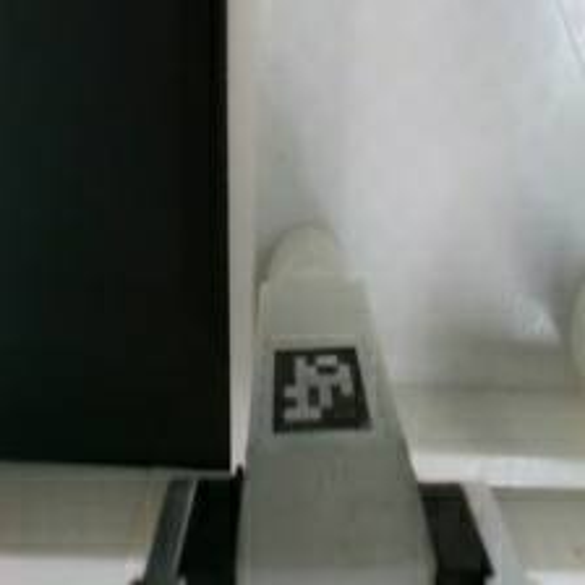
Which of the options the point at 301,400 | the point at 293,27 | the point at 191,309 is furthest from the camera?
the point at 191,309

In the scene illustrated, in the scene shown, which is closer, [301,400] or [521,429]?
[301,400]

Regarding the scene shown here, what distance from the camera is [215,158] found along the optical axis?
140 millimetres

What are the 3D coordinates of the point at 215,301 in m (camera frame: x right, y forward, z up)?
(-0.030, 0.151, -0.003)

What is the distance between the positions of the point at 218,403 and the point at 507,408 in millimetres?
107

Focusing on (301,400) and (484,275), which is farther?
(484,275)

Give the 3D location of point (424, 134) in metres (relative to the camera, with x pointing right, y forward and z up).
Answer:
(0.042, 0.137, 0.029)

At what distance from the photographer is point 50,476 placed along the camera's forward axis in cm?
15.9

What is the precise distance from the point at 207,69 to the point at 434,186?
79 mm

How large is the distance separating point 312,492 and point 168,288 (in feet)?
0.326

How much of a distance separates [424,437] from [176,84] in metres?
0.105

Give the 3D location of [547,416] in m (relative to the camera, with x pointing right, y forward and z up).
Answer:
(0.089, 0.147, -0.026)

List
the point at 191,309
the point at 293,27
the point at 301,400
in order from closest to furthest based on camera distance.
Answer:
the point at 301,400 < the point at 293,27 < the point at 191,309

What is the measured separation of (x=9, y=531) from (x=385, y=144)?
5.89 inches

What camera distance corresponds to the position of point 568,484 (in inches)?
5.30

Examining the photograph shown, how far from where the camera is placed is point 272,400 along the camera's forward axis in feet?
0.253

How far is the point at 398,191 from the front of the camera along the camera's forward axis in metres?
0.141

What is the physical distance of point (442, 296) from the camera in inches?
5.88

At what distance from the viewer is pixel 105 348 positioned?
0.506 ft

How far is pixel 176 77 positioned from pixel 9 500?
10.7 cm

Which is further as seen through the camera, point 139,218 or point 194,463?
point 194,463

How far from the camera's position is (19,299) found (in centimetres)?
15.0

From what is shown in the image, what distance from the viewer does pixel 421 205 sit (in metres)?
0.142
